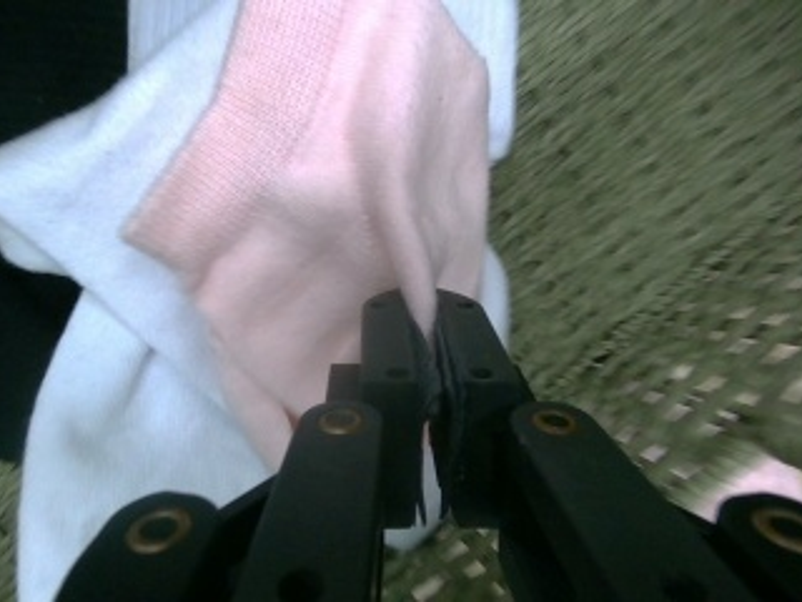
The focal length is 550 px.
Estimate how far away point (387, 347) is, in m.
0.088
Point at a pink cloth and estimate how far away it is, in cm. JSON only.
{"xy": [317, 204], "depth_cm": 10.7}
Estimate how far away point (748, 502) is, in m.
0.059
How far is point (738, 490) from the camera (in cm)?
11.2
